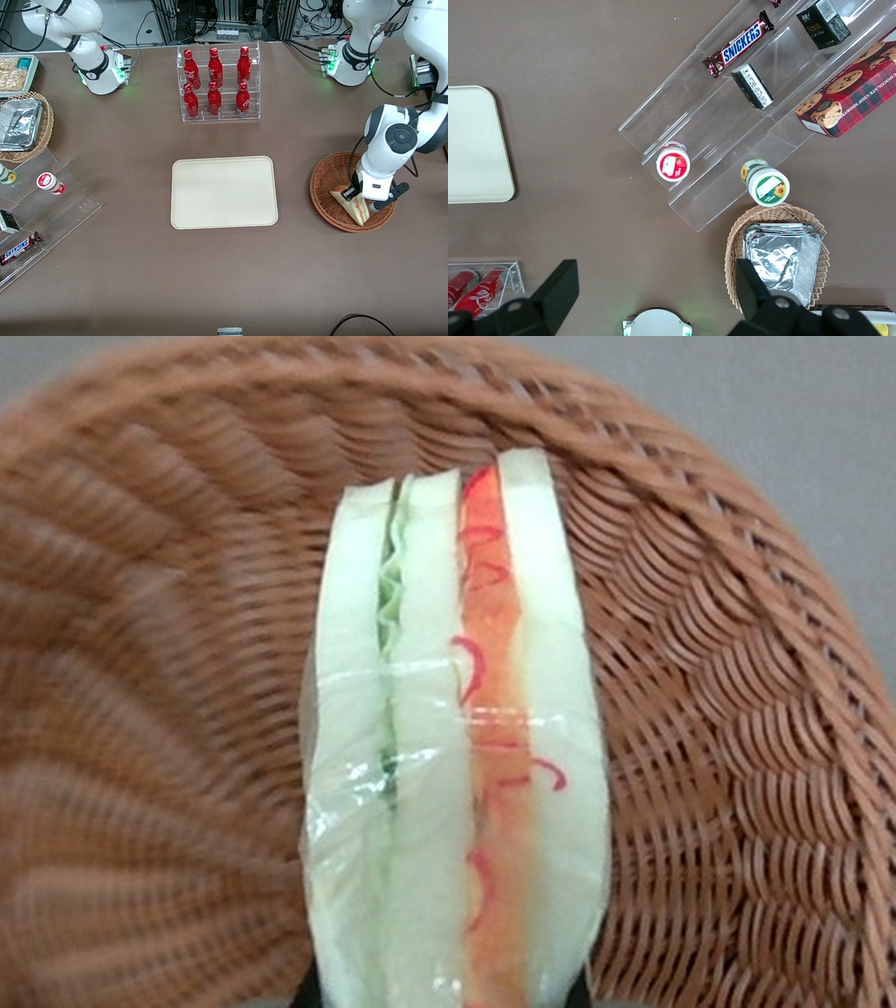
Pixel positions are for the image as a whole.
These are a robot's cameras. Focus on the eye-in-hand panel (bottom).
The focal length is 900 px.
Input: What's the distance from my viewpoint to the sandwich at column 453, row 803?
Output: 13.7 centimeters.
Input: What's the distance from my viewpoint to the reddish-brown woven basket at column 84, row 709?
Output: 27.4 centimeters.
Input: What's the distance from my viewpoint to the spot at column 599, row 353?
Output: 26.2 centimeters.
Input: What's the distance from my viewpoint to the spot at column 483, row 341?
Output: 20.8 centimeters.
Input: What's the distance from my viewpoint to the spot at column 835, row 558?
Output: 26.0 centimeters.
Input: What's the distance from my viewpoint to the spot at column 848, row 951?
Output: 21.6 centimeters.
